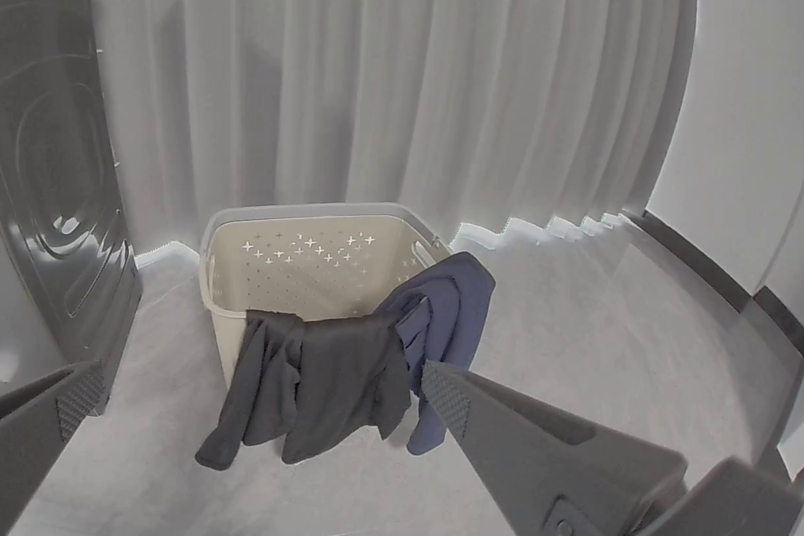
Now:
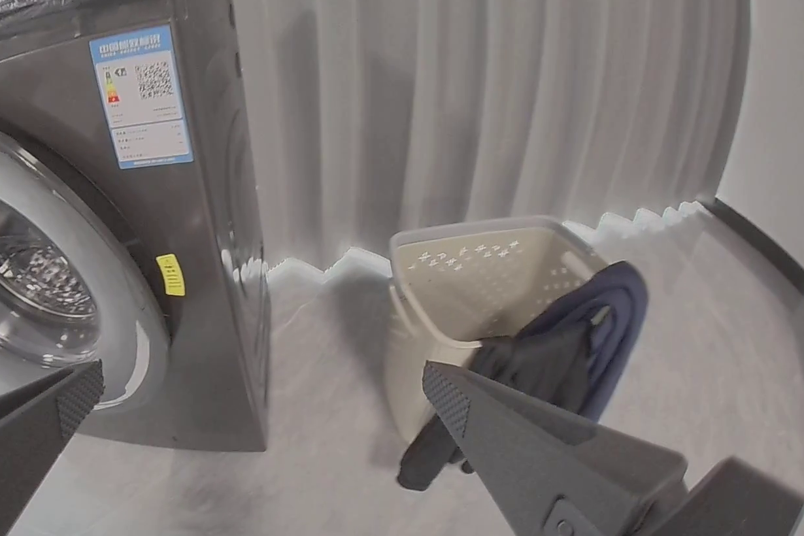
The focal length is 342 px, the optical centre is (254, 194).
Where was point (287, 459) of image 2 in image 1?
[121, 427]
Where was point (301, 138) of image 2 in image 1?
[175, 122]
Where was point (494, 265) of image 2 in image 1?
[341, 252]
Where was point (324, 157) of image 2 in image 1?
[194, 141]
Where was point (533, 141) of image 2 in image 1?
[419, 137]
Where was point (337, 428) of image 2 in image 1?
[175, 403]
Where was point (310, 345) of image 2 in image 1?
[170, 323]
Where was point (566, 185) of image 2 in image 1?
[459, 186]
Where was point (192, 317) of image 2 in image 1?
out of view
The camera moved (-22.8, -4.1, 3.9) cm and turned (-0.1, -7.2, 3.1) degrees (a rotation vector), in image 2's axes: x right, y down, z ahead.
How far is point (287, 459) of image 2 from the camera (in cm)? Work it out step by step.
In image 1: (121, 427)
Lens distortion: too large to triangulate
Depth ≈ 55.9 cm
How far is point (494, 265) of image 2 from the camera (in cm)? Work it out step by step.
In image 1: (341, 252)
Lens distortion: too large to triangulate
Depth ≈ 60.6 cm
